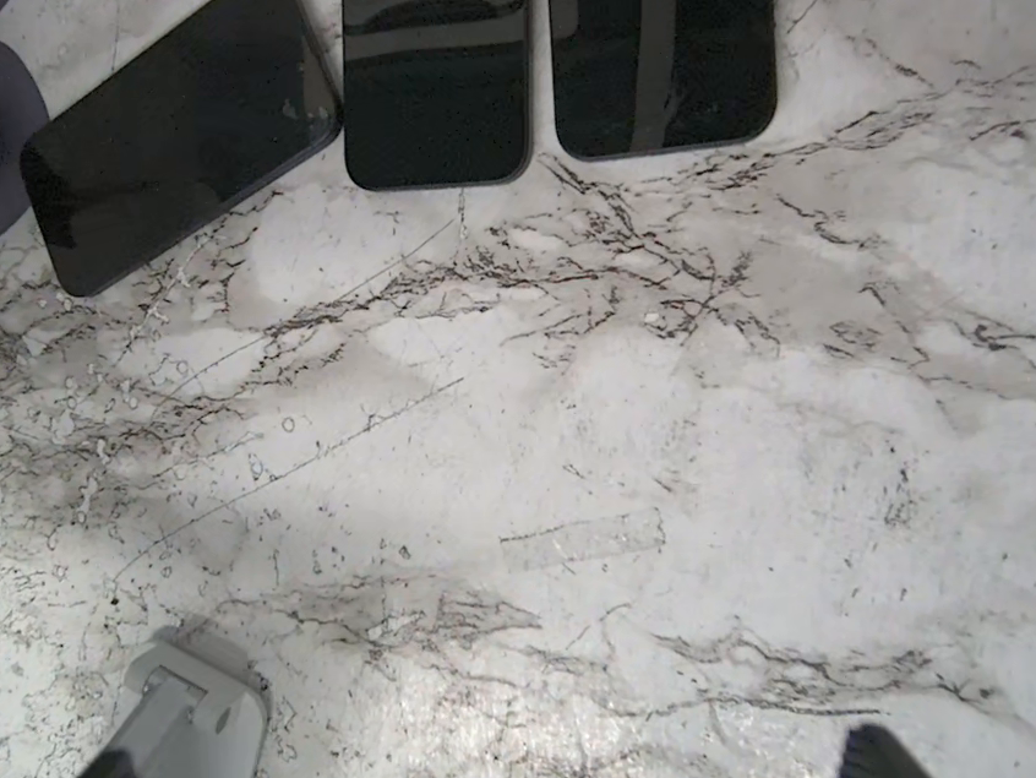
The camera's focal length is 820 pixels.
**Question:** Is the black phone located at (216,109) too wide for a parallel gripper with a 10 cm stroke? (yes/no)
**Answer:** no

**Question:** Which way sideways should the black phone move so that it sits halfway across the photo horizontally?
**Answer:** right

